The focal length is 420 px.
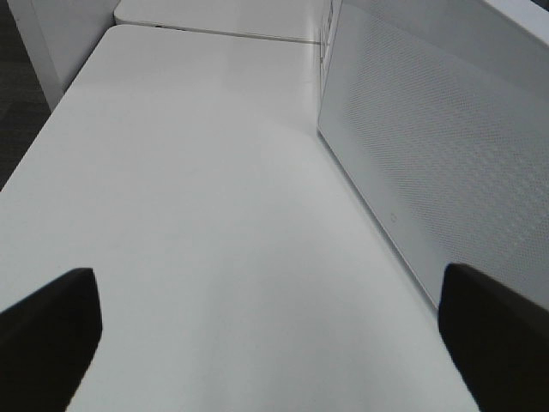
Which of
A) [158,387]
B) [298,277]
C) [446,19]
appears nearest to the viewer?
[446,19]

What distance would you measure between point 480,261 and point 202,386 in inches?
9.19

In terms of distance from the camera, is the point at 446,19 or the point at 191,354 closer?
the point at 446,19

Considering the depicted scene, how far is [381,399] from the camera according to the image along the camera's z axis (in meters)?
0.335

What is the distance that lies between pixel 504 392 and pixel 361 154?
0.366 metres

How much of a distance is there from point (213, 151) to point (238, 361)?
25.2cm

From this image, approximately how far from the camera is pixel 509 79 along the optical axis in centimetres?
26.0

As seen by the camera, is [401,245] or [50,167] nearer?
[401,245]

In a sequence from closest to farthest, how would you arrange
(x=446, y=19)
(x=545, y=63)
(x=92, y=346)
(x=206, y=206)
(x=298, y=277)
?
(x=92, y=346) → (x=545, y=63) → (x=446, y=19) → (x=298, y=277) → (x=206, y=206)

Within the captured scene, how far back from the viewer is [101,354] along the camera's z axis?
0.346 meters

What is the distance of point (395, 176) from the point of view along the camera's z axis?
39.8 cm

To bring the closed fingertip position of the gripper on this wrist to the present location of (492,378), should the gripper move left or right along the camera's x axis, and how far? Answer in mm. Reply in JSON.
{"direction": "right", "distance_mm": 51}

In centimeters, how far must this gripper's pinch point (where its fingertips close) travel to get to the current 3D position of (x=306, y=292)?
28.2

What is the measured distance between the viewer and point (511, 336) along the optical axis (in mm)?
91

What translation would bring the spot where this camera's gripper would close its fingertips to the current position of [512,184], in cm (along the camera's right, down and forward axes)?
(15.5, -3.3, 15.6)

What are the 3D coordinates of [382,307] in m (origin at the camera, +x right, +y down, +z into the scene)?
(0.099, 0.110, 0.387)

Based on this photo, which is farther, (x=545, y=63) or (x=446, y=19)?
(x=446, y=19)

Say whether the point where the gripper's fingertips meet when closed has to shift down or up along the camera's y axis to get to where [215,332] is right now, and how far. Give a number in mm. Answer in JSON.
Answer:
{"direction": "down", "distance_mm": 92}

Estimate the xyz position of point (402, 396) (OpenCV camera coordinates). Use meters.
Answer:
(0.102, 0.165, 0.337)

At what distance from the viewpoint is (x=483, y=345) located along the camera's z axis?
0.101 m

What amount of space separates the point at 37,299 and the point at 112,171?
0.409 metres

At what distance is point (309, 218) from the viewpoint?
0.451 metres

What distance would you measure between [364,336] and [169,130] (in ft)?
1.094

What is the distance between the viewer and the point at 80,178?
471 mm

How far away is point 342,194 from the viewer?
1.565 feet

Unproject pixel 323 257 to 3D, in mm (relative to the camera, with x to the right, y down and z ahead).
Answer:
(50, 70, 419)

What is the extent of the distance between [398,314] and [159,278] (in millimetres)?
220
